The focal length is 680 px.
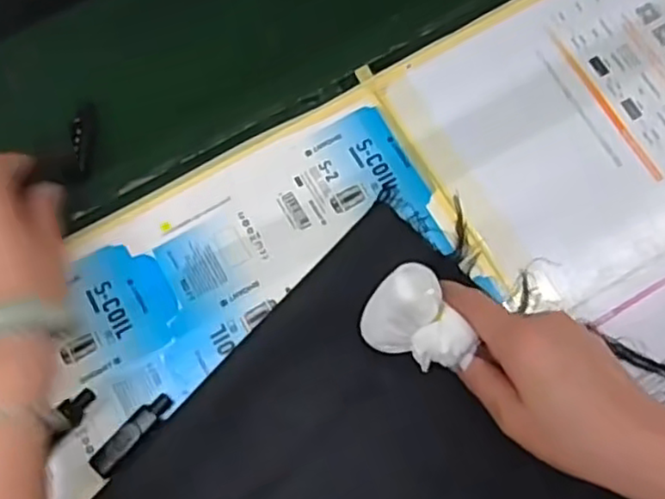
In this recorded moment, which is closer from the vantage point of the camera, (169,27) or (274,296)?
(274,296)

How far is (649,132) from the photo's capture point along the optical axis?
1.513 feet

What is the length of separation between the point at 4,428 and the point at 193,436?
0.114 m

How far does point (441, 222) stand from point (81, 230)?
0.233m

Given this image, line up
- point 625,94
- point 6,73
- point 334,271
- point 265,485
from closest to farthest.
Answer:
point 265,485, point 334,271, point 625,94, point 6,73

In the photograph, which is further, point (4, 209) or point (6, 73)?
point (6, 73)

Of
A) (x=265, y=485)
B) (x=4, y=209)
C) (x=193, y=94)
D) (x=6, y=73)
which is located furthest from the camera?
(x=193, y=94)

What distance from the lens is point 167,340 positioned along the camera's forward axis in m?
0.412

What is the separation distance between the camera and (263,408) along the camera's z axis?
39.2 centimetres

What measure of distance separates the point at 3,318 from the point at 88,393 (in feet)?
0.312

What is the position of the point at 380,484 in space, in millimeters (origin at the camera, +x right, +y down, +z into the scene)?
(26, 130, 376)

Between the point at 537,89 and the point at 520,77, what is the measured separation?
1.4 centimetres

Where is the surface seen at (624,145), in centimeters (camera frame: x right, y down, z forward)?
(19.2, -6.8, 45.8)

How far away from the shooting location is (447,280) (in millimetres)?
410

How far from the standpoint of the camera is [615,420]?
1.091 ft

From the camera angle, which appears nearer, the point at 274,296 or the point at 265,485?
the point at 265,485

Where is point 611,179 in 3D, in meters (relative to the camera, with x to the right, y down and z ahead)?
(0.182, -0.046, 0.454)

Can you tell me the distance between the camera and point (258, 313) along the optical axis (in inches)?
16.43

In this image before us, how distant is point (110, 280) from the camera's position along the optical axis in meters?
0.420

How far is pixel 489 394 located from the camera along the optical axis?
36.7cm

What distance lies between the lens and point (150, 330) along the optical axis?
16.25 inches

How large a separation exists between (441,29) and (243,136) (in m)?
0.158

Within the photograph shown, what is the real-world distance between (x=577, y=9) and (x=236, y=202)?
272mm
